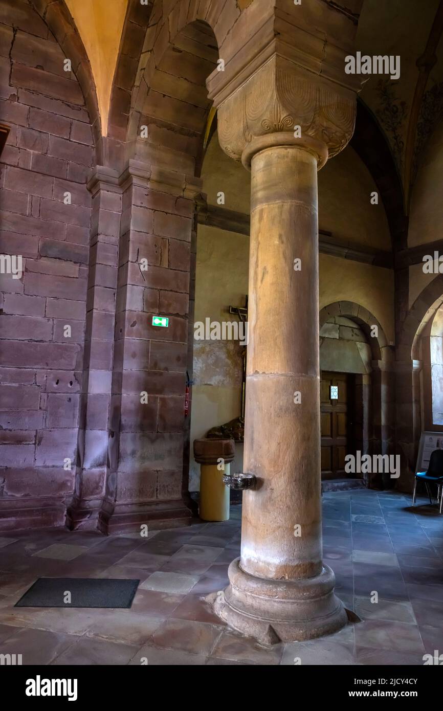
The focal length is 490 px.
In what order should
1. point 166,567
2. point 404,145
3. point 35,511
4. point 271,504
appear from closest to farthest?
point 271,504 < point 166,567 < point 35,511 < point 404,145

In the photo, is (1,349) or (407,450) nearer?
(1,349)

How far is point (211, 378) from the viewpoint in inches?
242

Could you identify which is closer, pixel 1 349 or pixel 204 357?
pixel 1 349

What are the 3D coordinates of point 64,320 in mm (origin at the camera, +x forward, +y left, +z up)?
(4996, 1615, 361)

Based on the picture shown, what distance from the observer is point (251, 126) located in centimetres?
295

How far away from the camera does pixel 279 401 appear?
108 inches

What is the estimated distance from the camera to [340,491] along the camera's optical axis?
7.33 metres

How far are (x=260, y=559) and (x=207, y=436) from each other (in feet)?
10.9

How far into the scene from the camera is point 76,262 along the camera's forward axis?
16.8 ft

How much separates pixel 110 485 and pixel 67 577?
1362 mm

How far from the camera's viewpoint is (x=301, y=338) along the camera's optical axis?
2.79m

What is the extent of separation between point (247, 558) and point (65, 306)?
3302 millimetres

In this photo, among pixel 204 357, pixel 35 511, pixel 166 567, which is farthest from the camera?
pixel 204 357

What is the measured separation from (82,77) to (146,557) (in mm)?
4836

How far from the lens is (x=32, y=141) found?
16.3 feet

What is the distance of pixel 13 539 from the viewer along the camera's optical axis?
4.26m

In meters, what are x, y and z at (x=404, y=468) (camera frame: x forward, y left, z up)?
(7.70, -2.91, -1.79)

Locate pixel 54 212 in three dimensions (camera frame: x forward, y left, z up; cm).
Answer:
(502, 173, 148)

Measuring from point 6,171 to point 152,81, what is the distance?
5.56 feet

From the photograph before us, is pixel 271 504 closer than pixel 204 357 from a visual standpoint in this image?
Yes

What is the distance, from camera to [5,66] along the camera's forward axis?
4902 mm

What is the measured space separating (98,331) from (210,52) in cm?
287
